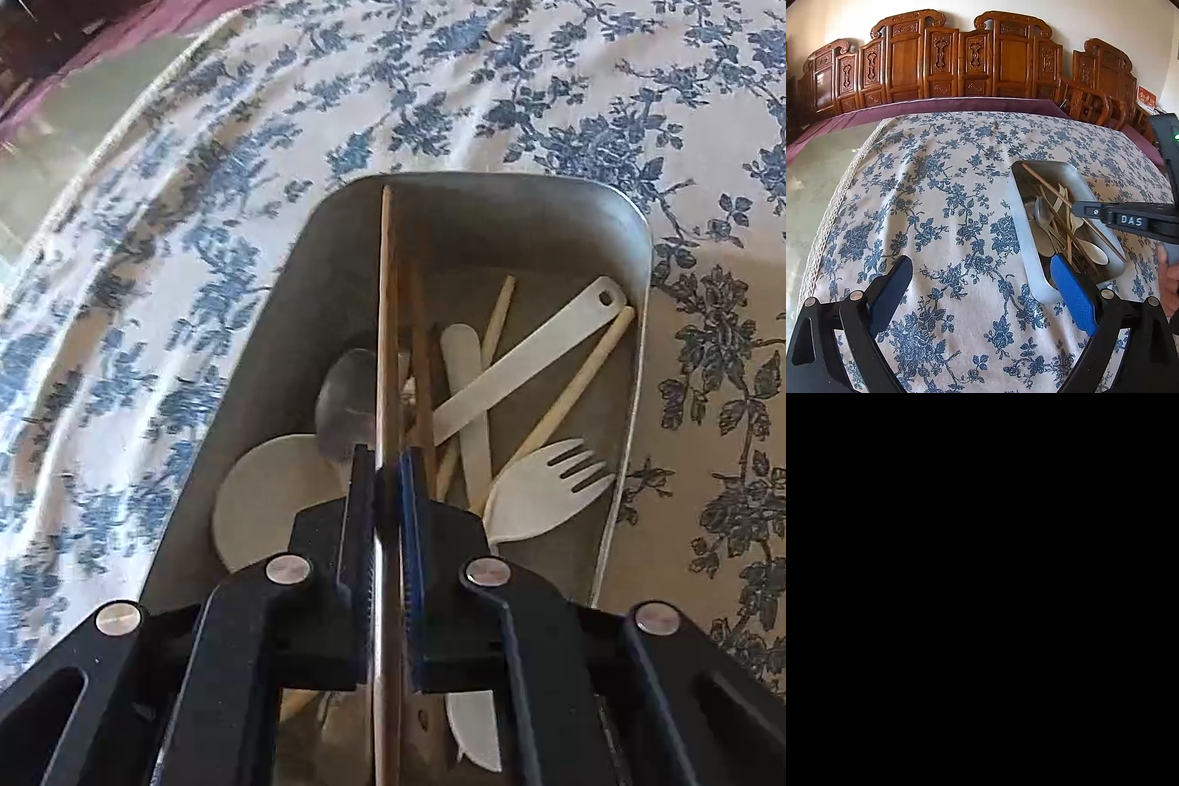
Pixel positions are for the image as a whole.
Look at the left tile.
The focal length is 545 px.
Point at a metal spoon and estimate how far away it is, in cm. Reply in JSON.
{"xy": [351, 399], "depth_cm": 17.7}
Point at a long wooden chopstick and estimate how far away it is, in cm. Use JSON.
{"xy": [388, 311], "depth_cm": 15.6}
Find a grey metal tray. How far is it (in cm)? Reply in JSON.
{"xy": [567, 201], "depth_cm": 17.6}
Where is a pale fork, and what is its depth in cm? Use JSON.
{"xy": [553, 483], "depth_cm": 15.7}
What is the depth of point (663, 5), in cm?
30.8
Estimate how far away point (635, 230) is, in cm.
16.1
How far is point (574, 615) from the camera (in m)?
0.068
